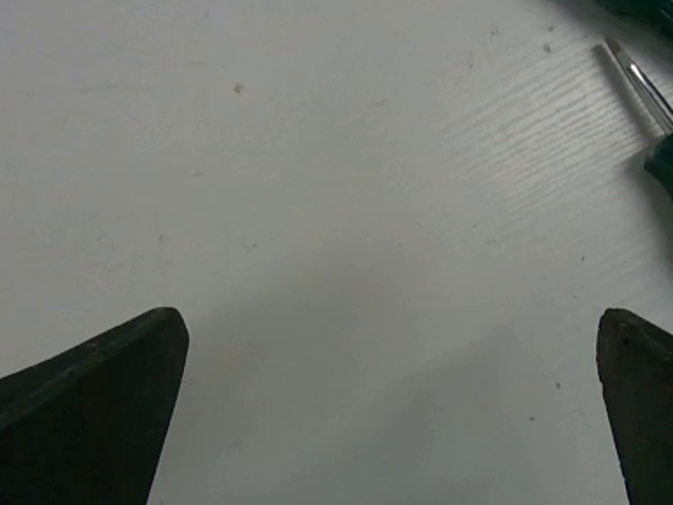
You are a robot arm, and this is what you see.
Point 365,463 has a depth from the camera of 8.8in.
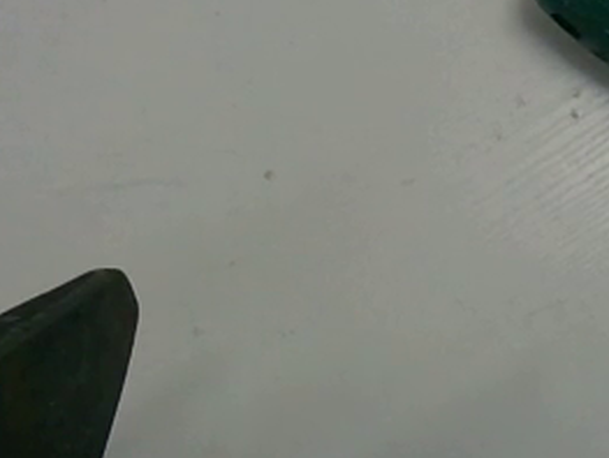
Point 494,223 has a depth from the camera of 11.1in.
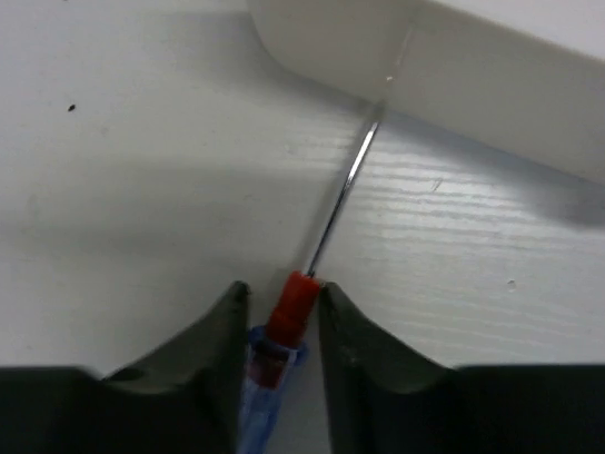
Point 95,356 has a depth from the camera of 6.0in.
